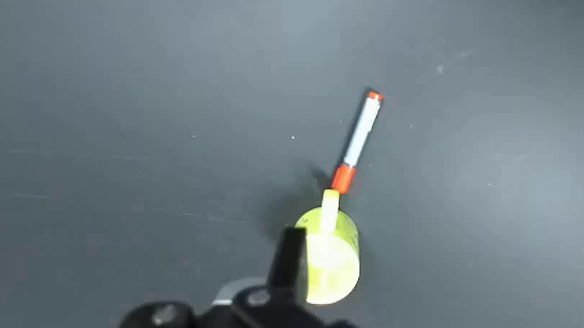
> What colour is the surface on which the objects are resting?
Dark grey
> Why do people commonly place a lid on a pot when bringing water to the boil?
A lid retains heat, which helps the water boil sooner.
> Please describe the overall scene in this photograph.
A robotic gripper extends from the bottom edge over a plain, dark grey surface. Beside it is a yellow-green mug with its handle pointing upwards in the image, and a white marker with a red cap lies just beyond the handle. The rest of the surface is largely empty apart from small specks and faint marks.
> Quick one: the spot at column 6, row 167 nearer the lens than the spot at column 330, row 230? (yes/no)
No.
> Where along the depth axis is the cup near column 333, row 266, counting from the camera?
59.0 cm.
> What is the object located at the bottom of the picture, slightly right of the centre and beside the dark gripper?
It appears to be a mug with a handle.
